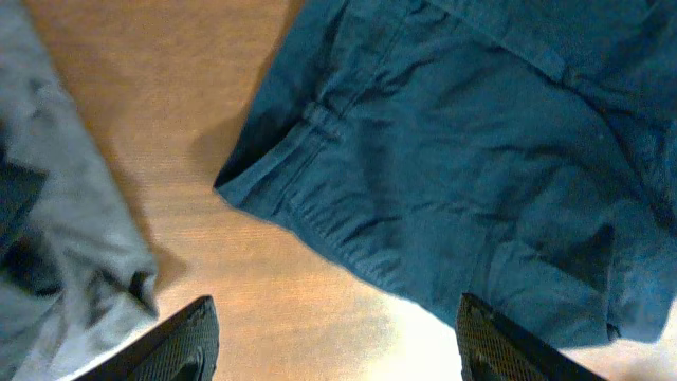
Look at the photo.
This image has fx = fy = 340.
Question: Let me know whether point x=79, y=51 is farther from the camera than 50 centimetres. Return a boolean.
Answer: false

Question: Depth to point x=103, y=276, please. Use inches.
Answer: Around 9.2 inches.

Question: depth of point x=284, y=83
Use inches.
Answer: I'd estimate 9.4 inches.

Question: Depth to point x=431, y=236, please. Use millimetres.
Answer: I'd estimate 269 millimetres.

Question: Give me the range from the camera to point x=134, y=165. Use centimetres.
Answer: 23.8 centimetres from the camera.

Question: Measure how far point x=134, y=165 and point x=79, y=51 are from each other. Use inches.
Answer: It's about 3.0 inches.

